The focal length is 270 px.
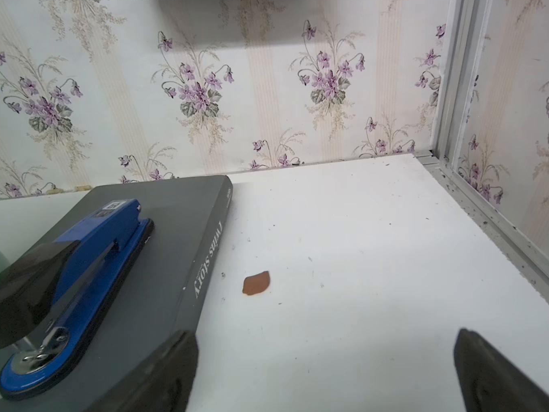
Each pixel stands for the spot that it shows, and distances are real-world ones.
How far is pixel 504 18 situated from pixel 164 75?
1.657ft

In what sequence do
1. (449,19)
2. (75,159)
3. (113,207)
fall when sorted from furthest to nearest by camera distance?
(75,159), (449,19), (113,207)

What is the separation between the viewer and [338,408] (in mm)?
183

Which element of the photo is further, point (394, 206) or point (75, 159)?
point (75, 159)

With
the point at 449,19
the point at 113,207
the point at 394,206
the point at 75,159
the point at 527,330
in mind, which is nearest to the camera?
the point at 527,330

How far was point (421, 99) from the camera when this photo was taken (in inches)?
17.54

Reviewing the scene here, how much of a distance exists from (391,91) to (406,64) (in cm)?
4.6

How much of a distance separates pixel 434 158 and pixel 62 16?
61.2 centimetres

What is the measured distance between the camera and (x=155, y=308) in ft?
0.726

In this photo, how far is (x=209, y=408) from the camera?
0.200 m

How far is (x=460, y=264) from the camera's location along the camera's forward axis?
0.247 metres

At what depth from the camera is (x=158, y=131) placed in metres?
0.500

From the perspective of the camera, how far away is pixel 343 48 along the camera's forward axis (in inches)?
16.41

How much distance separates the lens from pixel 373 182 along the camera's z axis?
0.381 meters

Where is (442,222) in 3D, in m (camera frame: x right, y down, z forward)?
(0.199, 0.019, 0.296)

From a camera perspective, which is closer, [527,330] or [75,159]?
[527,330]

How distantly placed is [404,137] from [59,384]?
52.3 cm

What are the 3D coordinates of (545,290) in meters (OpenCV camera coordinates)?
(0.290, 0.085, 0.253)

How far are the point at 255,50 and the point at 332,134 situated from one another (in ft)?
0.599

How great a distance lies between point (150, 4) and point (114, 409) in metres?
0.481

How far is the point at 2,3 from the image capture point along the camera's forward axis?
1.380 feet

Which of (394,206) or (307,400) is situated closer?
(307,400)

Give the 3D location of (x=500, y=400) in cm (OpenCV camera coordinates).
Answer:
(5.7, 4.6, 6.3)
